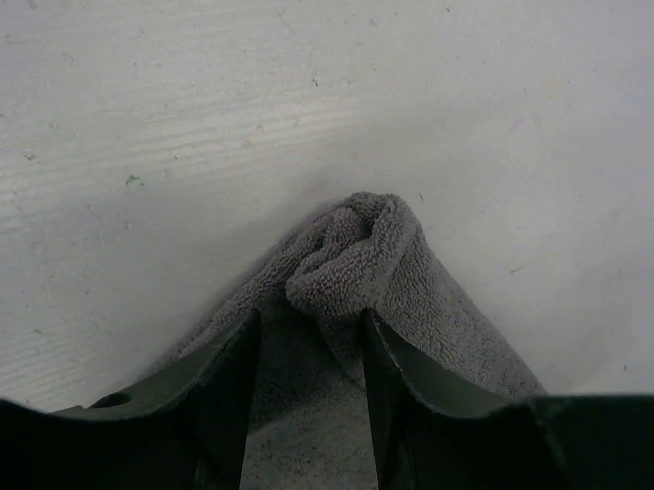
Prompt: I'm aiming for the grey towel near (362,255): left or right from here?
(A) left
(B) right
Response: B

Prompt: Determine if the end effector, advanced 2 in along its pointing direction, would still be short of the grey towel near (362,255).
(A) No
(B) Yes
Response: A

